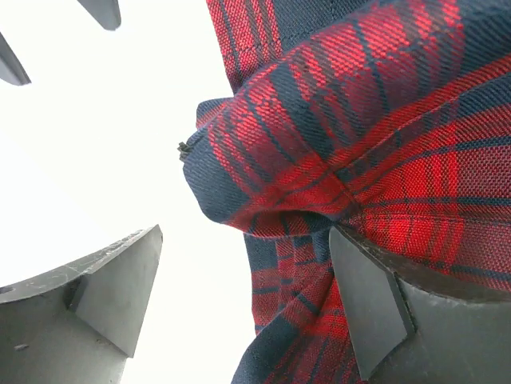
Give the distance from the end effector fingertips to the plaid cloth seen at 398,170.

About 7.3 cm straight-line.

